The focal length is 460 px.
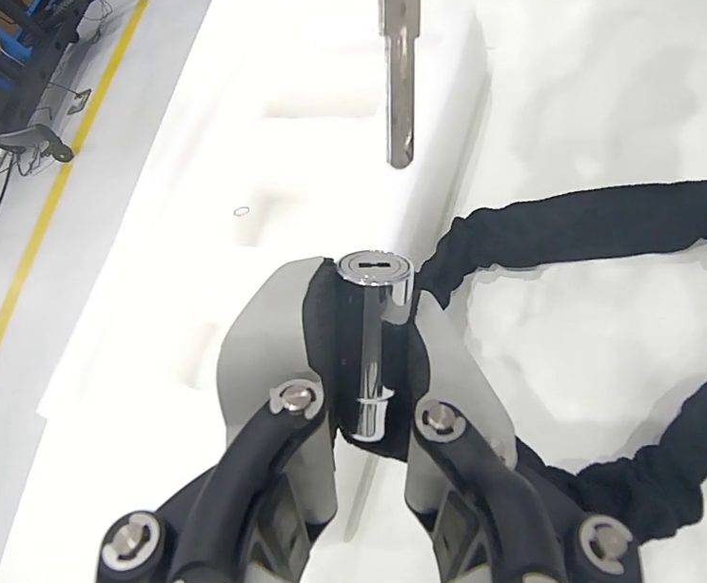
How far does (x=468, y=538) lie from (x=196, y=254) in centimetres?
25.8

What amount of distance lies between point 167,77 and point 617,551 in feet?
6.832

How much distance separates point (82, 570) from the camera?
0.272 m

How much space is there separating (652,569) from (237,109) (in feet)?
1.164

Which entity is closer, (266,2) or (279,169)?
(279,169)

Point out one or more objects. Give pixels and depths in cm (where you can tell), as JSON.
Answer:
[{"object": "chrome lock cylinder", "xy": [373, 339], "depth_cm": 10.8}, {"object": "keyhole", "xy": [373, 263], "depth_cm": 11.7}, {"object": "key", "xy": [402, 71]}]

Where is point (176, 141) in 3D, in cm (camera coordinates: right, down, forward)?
(-13.1, -11.1, 34.3)

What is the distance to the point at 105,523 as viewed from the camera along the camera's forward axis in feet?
0.911

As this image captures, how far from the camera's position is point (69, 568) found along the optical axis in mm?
276

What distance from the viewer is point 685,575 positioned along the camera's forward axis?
0.155 m

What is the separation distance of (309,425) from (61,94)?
2678mm

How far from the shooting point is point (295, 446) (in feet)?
0.265

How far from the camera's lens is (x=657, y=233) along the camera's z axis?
19.9 cm

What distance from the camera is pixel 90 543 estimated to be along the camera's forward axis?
277 mm

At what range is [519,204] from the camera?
0.760 ft

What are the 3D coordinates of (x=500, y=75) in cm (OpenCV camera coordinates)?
(9.5, -14.1, 29.4)

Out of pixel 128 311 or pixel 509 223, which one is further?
pixel 128 311

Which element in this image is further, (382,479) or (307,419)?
(382,479)
